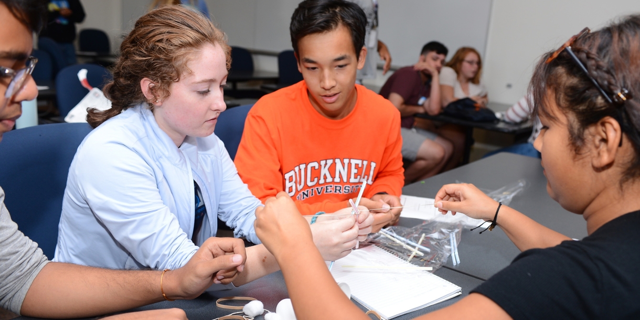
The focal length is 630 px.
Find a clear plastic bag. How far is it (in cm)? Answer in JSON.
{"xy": [429, 242], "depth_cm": 123.3}
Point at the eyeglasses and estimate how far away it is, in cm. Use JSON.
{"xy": [567, 49], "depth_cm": 86.1}
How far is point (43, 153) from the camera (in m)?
1.169
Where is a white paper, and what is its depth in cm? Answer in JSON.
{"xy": [432, 212], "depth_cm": 139.5}
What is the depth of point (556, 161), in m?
0.897
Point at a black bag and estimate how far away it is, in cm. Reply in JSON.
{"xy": [469, 111], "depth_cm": 294.2}
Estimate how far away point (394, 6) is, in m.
4.120
